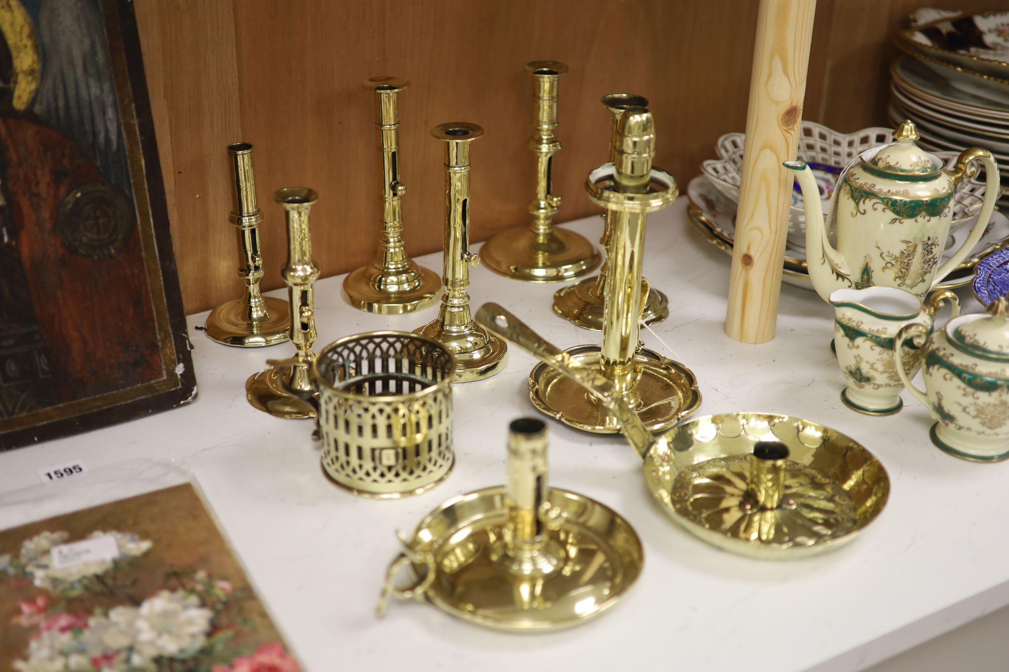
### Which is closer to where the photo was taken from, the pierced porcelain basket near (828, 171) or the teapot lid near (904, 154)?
the teapot lid

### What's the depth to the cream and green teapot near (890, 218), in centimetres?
132 cm

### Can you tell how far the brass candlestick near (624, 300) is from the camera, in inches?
50 in

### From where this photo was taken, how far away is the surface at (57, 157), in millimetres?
1196 mm

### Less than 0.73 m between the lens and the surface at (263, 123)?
no

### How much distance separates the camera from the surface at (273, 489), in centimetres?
119 cm

